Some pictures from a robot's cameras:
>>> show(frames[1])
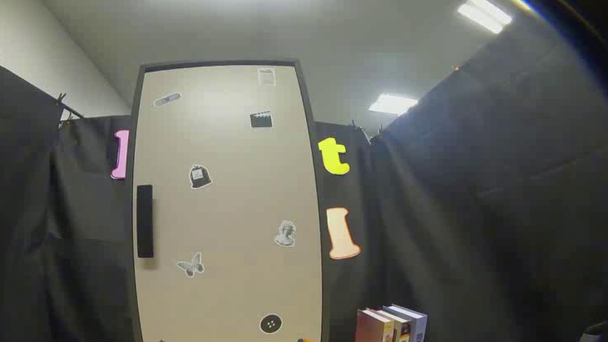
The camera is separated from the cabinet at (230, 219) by 44.9cm.
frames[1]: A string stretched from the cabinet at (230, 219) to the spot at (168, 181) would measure 13.9cm.
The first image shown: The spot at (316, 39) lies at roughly 242.6cm from the camera.
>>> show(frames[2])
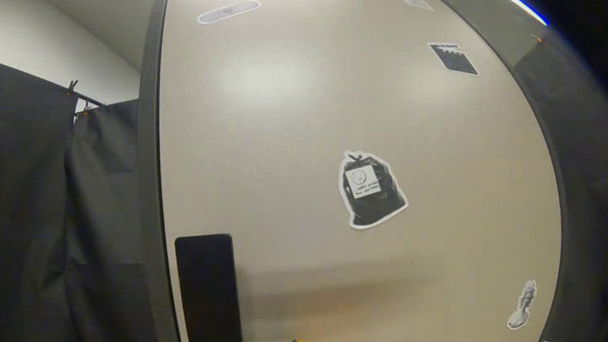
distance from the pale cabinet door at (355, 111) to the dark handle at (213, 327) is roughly 17.3cm
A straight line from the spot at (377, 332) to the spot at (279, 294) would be 7.0cm long.
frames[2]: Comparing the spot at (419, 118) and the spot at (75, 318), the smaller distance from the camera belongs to the spot at (419, 118).
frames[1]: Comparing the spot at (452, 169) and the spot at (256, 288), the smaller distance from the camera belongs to the spot at (256, 288).
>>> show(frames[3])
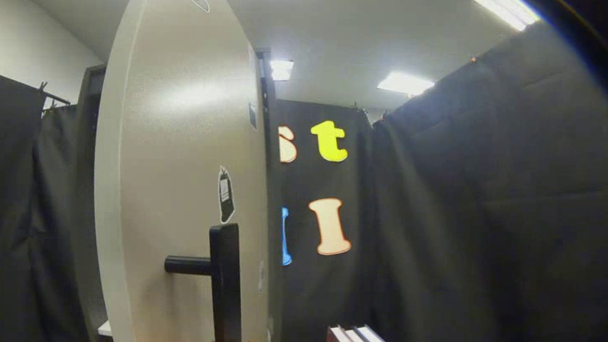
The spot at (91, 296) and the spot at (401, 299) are 113.7cm apart.
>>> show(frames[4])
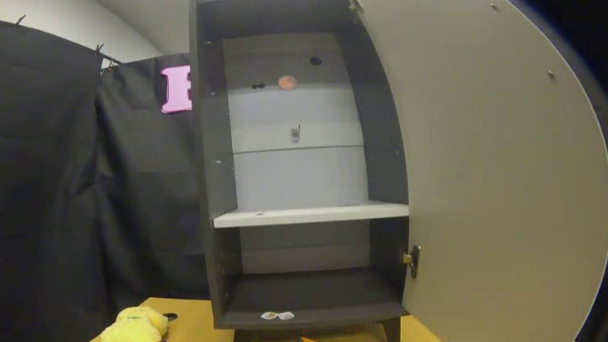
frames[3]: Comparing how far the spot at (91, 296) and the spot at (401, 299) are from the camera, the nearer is the spot at (91, 296).
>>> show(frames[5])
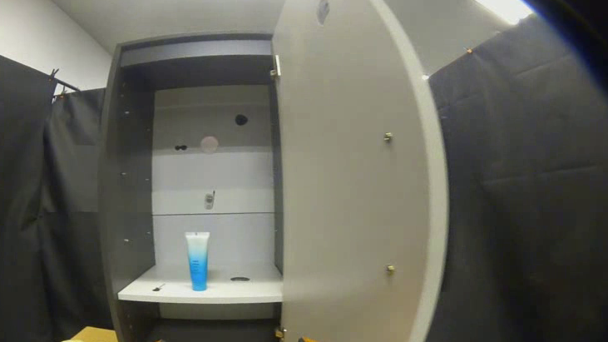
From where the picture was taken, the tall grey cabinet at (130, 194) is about 51.8cm away.
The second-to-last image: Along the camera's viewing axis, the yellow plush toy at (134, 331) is 34.3cm out.
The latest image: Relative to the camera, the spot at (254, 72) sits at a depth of 67.9cm.
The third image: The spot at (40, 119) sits 93.0cm from the camera.
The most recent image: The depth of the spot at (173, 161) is 70.6cm.
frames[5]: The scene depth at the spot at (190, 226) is 67.8cm.
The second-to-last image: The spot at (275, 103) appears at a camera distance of 72.4cm.
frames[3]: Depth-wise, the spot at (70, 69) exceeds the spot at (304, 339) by 53.8cm.
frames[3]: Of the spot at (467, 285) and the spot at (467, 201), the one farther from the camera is the spot at (467, 201).
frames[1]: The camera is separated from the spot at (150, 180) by 43.6cm.
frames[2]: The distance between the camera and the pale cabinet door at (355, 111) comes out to 17.6cm.
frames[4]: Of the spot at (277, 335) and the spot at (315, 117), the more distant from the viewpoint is the spot at (315, 117).
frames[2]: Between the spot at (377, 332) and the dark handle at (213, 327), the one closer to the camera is the dark handle at (213, 327).
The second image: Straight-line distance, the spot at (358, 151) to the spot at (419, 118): 6.0cm.
